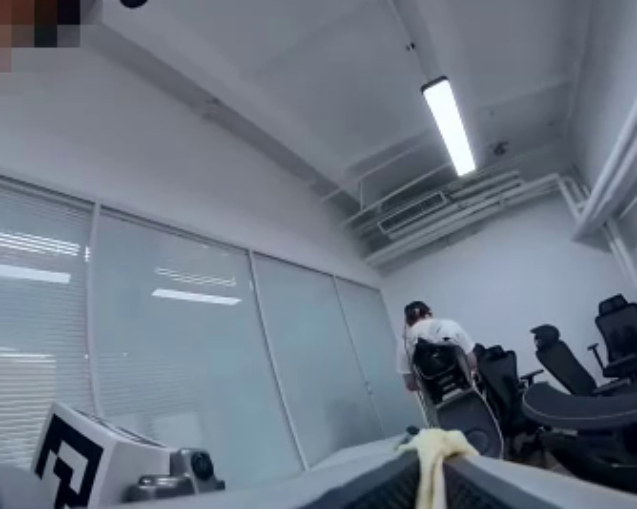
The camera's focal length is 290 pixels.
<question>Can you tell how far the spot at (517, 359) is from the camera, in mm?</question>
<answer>2906 mm.</answer>
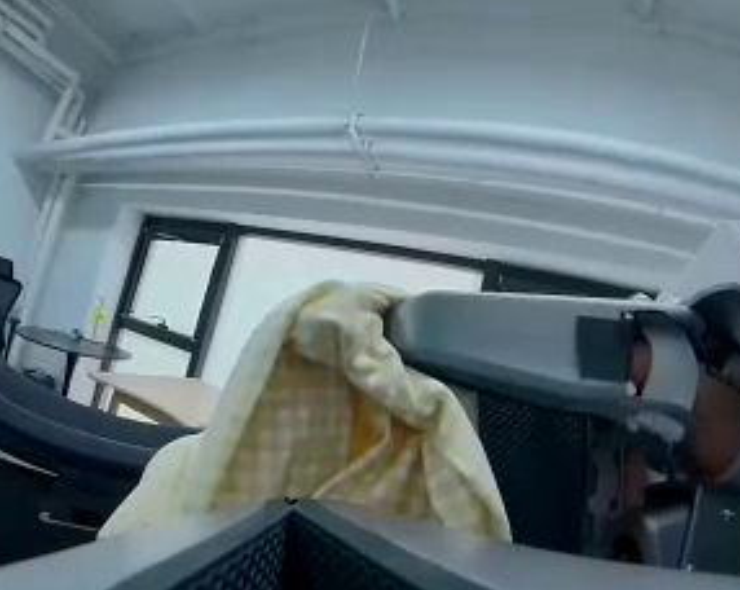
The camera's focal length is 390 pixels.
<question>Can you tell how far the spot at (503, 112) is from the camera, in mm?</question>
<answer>2037 mm.</answer>
